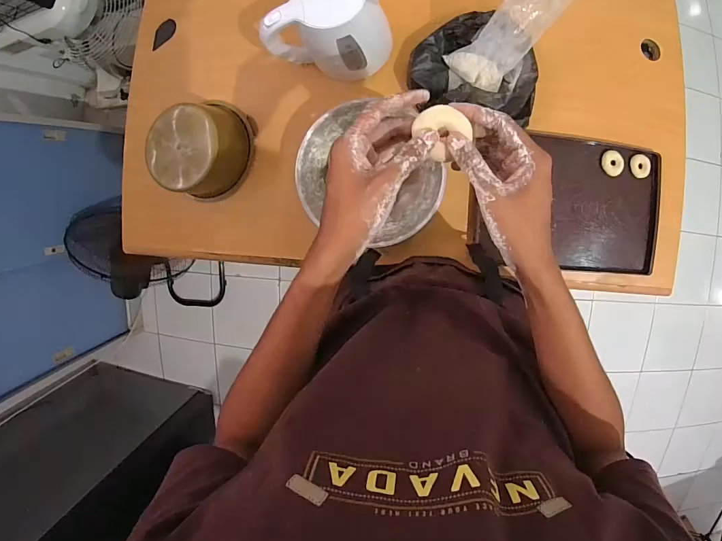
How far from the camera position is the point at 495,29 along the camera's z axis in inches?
20.99

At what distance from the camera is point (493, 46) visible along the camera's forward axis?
578mm

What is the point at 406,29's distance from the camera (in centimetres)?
68.0

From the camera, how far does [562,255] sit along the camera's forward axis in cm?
71.0

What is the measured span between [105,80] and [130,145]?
2.862ft

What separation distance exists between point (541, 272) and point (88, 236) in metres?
1.412

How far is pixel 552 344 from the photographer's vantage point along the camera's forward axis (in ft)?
1.150

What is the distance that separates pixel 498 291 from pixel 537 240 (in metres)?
0.160

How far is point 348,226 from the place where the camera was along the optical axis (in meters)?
0.337

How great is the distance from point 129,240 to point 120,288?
1.974 ft

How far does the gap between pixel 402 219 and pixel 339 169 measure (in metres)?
0.383

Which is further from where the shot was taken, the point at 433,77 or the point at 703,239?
the point at 703,239

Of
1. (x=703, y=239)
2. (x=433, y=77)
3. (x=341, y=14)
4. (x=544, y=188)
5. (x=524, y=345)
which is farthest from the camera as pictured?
(x=703, y=239)

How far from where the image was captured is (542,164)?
0.312 metres

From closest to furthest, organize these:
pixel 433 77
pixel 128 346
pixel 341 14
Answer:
pixel 341 14 → pixel 433 77 → pixel 128 346

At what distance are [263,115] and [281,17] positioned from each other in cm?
26.4

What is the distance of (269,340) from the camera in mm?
377

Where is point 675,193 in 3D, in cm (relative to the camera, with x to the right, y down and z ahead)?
(61.0, -14.9, 63.5)

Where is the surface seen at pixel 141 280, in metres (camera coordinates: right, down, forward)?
(-0.761, 0.035, 1.309)

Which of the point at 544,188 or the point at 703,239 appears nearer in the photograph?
the point at 544,188

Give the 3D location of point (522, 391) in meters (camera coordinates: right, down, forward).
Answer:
(0.152, 0.115, 0.364)

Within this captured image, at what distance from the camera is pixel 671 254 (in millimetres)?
663

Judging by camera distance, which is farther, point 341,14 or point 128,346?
point 128,346
